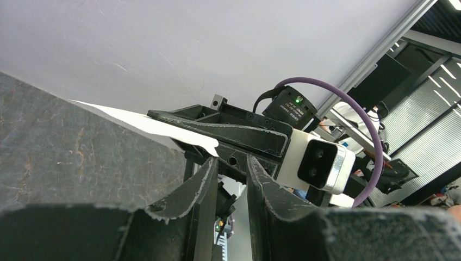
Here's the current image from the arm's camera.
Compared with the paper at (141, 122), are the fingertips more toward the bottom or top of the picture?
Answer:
bottom
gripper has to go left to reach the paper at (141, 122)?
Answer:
yes
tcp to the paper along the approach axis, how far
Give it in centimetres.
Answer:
about 3.7 cm
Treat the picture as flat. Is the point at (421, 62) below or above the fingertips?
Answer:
above
